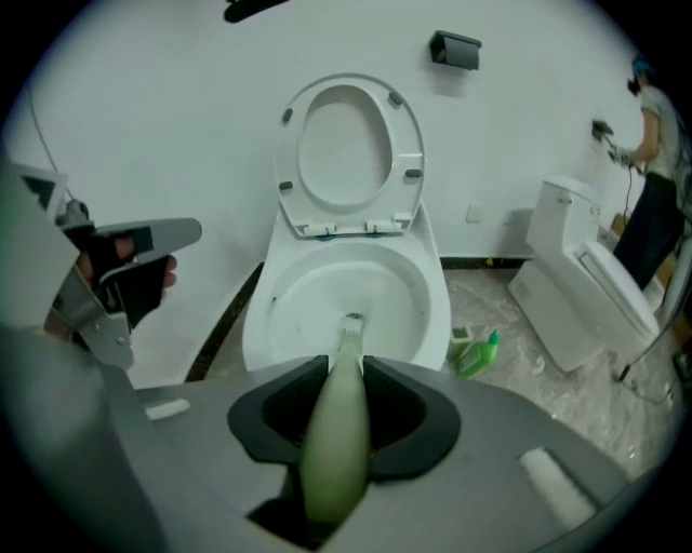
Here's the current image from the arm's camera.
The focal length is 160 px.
the spot at (414, 184) depth (from camera):
32.7 centimeters
seat (x, y):
(348, 151)
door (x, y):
not in view
viewer distance to the spot at (300, 368):
8.5 centimeters
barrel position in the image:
not in the image
